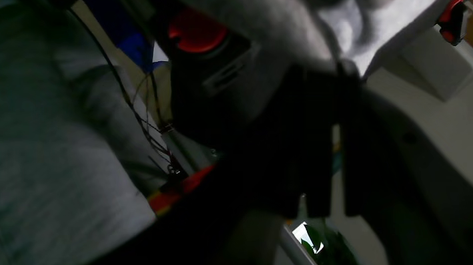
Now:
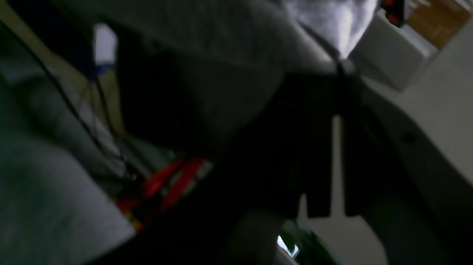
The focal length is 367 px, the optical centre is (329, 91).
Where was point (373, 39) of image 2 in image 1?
[421, 49]
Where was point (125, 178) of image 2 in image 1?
[169, 172]
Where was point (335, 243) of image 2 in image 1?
[361, 246]
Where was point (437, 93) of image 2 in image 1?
out of view
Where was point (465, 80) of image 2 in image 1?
out of view
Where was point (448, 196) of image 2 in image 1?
on the gripper
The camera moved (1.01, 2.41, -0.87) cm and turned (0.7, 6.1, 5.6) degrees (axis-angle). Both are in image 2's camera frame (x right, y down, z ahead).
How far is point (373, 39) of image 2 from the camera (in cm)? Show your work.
Same point in image 1: (421, 49)
Lens distortion: small
With the camera's turn undone = (421, 49) rotated by (-0.7, -6.1, -5.6) degrees = (376, 48)
Parallax in y = 48 − 39 = 9 px, too small to triangulate
Depth ≈ 196.6 cm
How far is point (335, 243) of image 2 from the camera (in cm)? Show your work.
Same point in image 1: (361, 246)
Lens distortion: small
With the camera's turn undone = (361, 246) rotated by (-0.7, -6.1, -5.6) degrees = (337, 248)
Parallax in y = 248 − 243 = 5 px, too small to triangulate
Depth ≈ 186.5 cm
